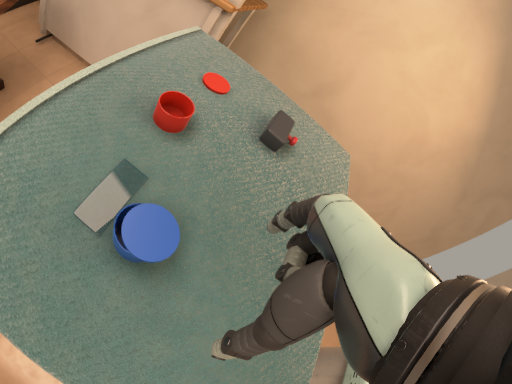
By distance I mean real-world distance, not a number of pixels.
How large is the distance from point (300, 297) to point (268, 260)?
39.6 cm

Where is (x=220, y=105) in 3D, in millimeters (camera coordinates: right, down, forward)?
(-93, -228, 608)

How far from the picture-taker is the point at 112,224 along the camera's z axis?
0.34m

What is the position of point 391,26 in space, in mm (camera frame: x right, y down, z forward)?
(769, -939, 1005)

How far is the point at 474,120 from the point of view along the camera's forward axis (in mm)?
1115

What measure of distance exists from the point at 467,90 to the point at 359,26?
802mm

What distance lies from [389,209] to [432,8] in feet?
5.28

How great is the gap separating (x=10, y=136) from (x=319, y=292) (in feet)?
1.69

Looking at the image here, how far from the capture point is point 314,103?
5.041 ft

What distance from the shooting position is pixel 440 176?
1.50m

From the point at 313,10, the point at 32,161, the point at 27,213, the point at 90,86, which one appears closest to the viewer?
the point at 27,213

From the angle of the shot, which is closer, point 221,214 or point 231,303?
point 231,303

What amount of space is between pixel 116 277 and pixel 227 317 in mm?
193

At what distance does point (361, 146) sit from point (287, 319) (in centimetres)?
174.4

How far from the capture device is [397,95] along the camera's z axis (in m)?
1.27

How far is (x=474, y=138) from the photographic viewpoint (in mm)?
1188

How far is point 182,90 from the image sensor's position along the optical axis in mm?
555

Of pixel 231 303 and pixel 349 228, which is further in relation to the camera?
pixel 231 303

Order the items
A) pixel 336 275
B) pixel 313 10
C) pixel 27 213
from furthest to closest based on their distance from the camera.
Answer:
pixel 313 10, pixel 27 213, pixel 336 275

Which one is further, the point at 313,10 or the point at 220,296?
the point at 313,10

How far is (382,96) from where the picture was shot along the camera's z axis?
4.333 feet

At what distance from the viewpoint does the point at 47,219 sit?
0.27m

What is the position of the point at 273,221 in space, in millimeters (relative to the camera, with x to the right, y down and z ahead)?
(15, 25, 205)
